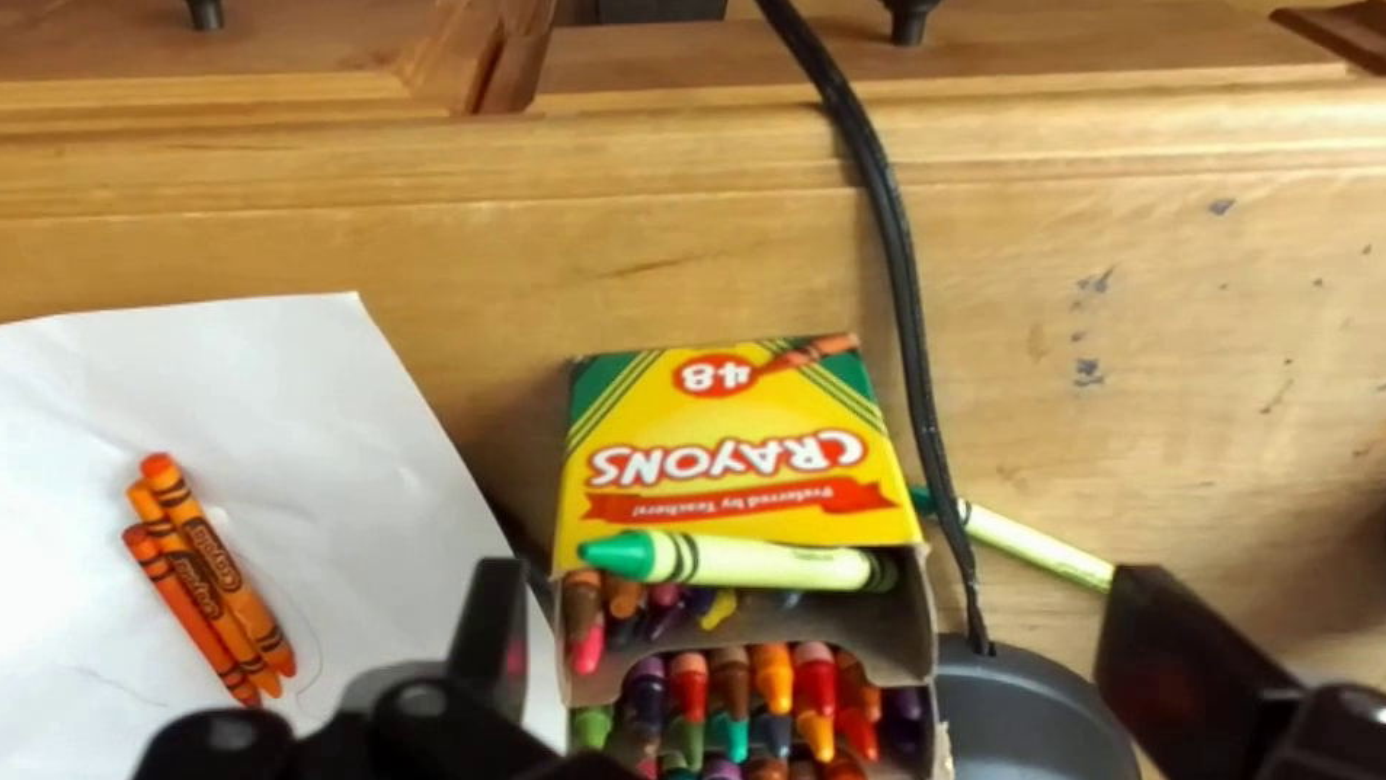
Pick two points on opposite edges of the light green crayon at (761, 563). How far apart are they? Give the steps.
Real size ≈ 6.4 cm
Edges: (577, 552), (894, 571)
Size in the image = √((894 - 577)² + (571 - 552)²) = 318 px
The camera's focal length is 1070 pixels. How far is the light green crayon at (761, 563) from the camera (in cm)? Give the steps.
Distance = focal length × real size / size in the image = 1070 × 6.4 / 318 = 21.5 cm
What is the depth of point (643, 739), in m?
0.209
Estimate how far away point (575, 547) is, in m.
0.218
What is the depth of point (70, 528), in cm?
31.3
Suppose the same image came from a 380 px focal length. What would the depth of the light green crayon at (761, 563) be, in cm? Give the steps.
Distance = focal length × real size / size in the image = 380 × 6.4 / 318 = 7.6 cm
